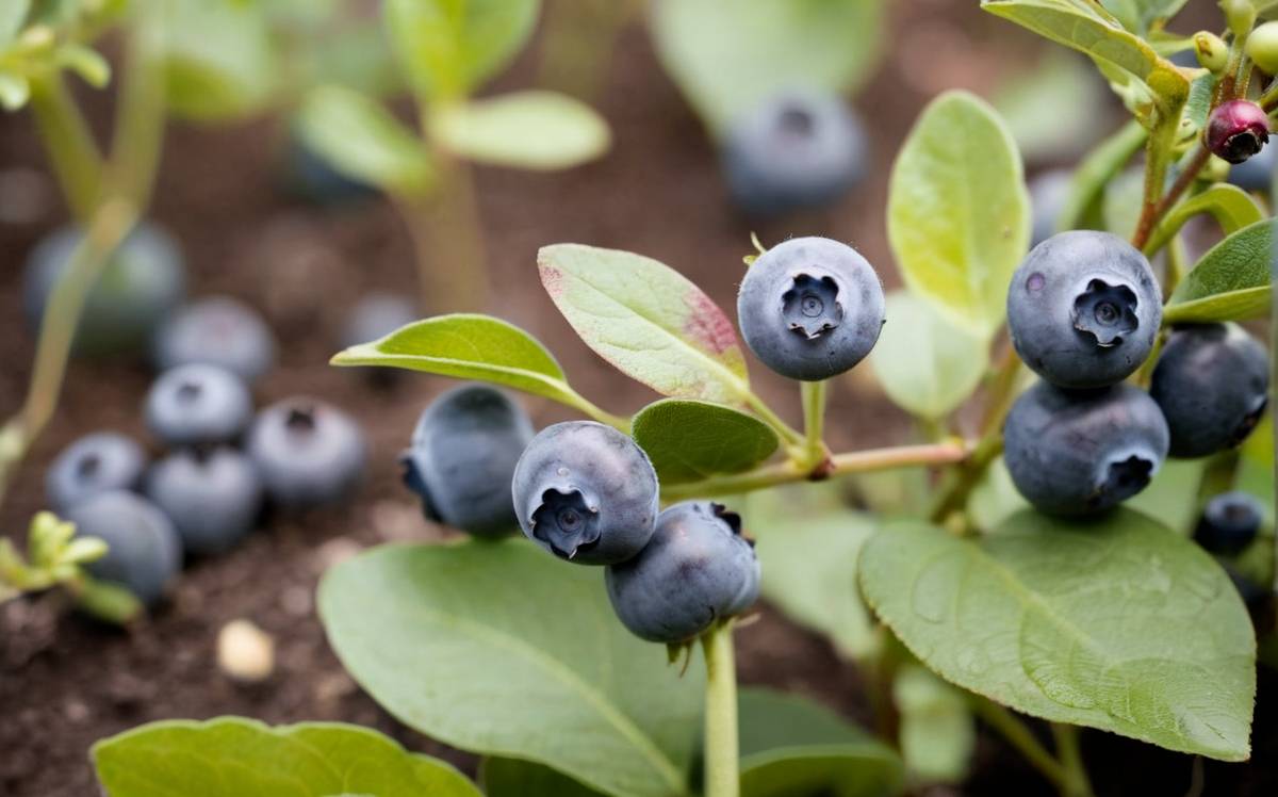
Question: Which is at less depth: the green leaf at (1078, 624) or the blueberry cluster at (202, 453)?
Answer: the green leaf

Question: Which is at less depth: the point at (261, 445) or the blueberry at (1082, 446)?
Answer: the blueberry at (1082, 446)

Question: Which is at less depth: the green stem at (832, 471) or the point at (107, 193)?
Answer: the green stem at (832, 471)

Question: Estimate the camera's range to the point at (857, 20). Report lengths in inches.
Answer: approximately 12.9 inches

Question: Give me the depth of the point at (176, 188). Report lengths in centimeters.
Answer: approximately 31.7 centimeters

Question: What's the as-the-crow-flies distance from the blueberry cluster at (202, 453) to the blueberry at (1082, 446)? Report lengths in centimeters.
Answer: approximately 10.8 centimeters

